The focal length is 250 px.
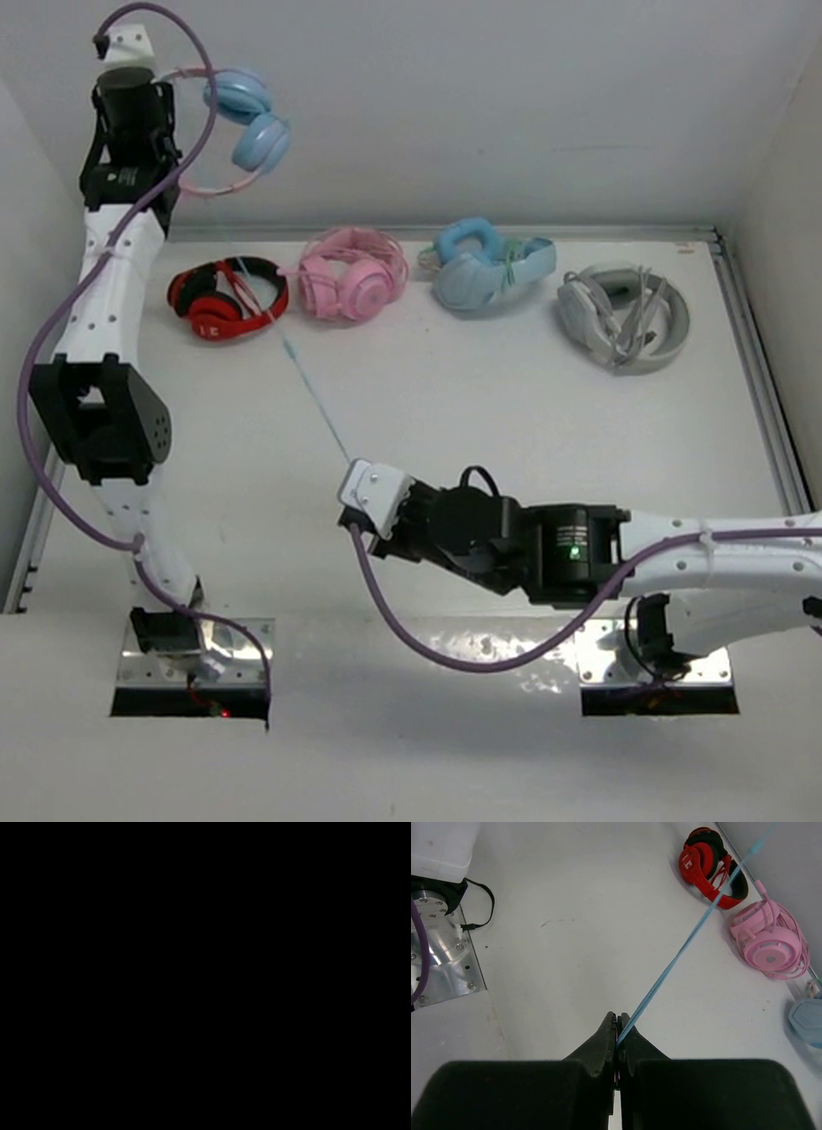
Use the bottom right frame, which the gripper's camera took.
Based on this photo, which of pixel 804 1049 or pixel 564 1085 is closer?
pixel 564 1085

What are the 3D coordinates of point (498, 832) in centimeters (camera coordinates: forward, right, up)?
(48.5, -23.5, 28.2)

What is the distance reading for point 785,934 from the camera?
1.594 ft

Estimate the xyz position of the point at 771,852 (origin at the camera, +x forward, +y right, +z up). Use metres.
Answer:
(0.695, 0.425, 0.351)

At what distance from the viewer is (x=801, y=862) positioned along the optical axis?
25.46 inches

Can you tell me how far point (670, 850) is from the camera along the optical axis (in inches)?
24.79

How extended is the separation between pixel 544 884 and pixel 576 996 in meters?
0.229

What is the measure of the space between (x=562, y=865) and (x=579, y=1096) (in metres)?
0.538

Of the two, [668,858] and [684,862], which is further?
[668,858]

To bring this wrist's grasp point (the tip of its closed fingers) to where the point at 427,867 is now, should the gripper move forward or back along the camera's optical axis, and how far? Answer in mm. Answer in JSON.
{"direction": "forward", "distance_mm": 87}

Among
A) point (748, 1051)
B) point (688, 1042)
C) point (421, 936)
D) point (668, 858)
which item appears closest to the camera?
point (421, 936)

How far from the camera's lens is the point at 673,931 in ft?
1.755

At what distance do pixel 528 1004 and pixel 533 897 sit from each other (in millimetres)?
200

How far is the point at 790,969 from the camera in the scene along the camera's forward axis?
0.530 metres

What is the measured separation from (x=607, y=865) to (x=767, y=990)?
451 millimetres

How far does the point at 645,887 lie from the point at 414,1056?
0.495 meters

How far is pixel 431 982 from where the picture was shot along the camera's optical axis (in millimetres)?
341

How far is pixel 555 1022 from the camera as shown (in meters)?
0.389

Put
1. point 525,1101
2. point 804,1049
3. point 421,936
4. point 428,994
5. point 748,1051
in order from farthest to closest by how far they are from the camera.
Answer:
point 804,1049, point 748,1051, point 428,994, point 421,936, point 525,1101

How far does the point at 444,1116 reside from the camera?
0.030 m

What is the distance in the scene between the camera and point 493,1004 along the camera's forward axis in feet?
1.211

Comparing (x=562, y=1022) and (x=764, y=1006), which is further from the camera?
(x=764, y=1006)

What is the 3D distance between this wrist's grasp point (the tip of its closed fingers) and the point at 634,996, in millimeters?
302

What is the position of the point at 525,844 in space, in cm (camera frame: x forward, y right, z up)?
(49.5, -18.7, 26.5)

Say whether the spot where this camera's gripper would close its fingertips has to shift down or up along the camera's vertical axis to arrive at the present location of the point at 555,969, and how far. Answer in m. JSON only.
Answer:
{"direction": "up", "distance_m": 0.036}

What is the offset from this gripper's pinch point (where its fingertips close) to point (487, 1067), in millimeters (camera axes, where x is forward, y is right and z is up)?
(-115, -16, 11)

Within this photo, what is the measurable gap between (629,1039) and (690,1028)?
1.282ft
